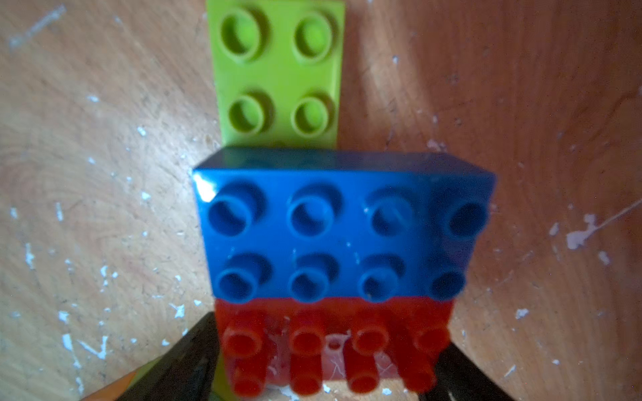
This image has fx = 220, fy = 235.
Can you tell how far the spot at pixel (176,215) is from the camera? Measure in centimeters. 9.3 centimeters.
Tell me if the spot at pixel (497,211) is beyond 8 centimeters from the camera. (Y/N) Y.
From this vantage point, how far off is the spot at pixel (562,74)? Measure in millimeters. 81 millimeters.
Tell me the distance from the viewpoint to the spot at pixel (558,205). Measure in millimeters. 100 millimeters.
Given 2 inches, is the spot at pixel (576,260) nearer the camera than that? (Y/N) N.
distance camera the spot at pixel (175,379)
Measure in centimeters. 6.7 centimeters.
